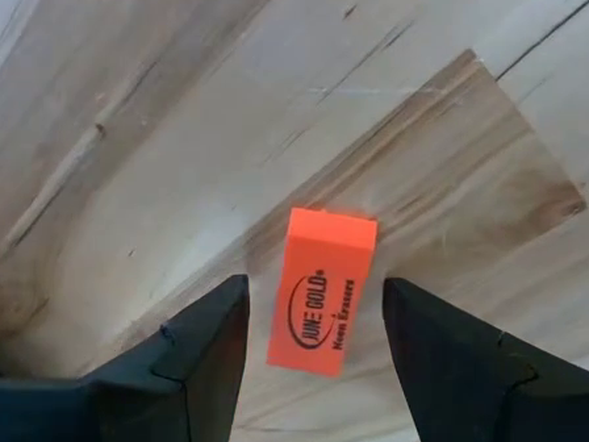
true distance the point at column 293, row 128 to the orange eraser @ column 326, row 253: 30 millimeters
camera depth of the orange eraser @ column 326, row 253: 102 millimeters
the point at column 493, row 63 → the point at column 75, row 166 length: 103 millimeters
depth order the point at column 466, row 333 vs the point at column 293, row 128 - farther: The point at column 293, row 128
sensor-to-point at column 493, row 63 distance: 83 millimeters
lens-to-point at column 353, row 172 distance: 99 millimeters
